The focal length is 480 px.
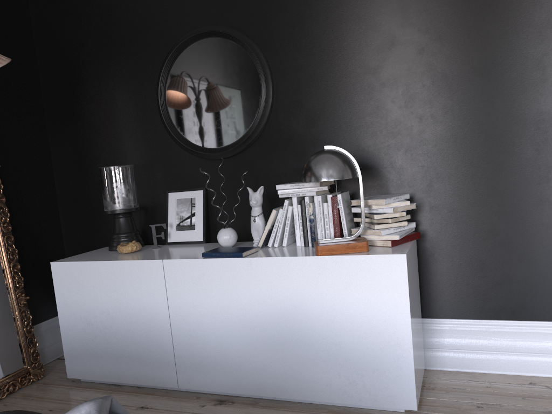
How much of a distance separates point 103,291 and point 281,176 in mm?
1421

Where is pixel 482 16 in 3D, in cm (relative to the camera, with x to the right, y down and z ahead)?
(118, -115, 274)

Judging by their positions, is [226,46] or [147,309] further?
[226,46]

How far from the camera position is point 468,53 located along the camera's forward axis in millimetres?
2790

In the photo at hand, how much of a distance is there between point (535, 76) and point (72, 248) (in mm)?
3643

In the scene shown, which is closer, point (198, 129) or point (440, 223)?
point (440, 223)

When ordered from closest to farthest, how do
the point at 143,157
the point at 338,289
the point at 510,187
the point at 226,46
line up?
the point at 338,289 < the point at 510,187 < the point at 226,46 < the point at 143,157

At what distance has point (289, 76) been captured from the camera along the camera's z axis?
10.5 feet

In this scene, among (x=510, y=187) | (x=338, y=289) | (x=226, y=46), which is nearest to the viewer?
(x=338, y=289)

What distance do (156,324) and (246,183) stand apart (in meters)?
1.14

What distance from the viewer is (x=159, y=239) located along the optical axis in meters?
3.75

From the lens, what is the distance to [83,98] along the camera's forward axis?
383 centimetres

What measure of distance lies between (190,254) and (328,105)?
1318 millimetres

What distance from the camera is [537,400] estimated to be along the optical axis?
8.48ft

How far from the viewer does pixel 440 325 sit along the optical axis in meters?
3.03

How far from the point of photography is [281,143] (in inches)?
129

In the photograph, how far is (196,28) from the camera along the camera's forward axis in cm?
340

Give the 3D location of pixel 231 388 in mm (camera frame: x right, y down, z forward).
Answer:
(-271, 1049, 2909)

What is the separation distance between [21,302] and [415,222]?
282 cm

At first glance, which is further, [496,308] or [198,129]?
[198,129]

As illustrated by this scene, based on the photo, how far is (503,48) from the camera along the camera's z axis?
8.94 feet

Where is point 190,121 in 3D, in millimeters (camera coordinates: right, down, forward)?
(-621, -695, 3475)

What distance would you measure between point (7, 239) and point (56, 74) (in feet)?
4.61
